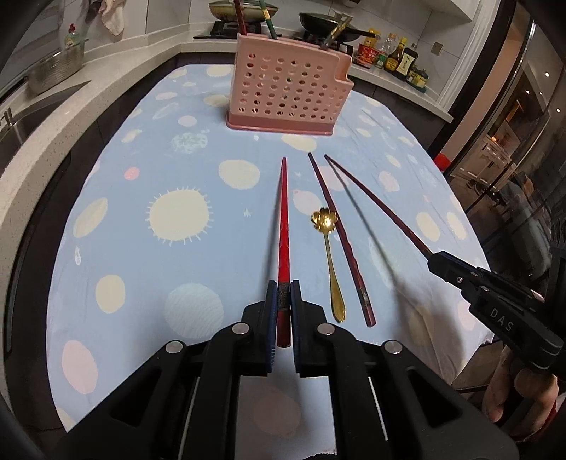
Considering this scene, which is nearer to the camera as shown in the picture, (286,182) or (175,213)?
(175,213)

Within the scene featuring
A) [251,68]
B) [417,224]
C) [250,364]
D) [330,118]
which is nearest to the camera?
[250,364]

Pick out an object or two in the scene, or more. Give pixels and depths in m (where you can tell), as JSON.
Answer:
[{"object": "dark maroon chopstick", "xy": [341, 240], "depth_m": 0.226}, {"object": "gold spoon", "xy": [329, 262], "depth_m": 0.209}, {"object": "pink plastic utensil holder", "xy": [288, 96], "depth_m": 0.270}, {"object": "bright red chopstick", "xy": [283, 225]}]

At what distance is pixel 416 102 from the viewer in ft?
2.451

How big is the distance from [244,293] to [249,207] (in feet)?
0.298

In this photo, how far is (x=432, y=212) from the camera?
0.309m

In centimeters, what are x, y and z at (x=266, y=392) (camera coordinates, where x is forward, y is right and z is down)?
(13.1, -1.3, 12.3)

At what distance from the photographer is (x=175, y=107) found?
302 millimetres

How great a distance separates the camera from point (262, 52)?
205 mm

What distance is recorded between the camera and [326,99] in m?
0.289

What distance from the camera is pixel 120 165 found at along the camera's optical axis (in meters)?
0.208

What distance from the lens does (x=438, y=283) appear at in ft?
0.744

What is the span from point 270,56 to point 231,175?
16.6 cm

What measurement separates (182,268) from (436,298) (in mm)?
286

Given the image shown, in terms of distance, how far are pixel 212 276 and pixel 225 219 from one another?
59 mm

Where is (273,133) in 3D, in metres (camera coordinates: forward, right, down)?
(0.310, -0.016, -0.148)

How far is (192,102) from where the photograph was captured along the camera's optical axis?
32.0 centimetres
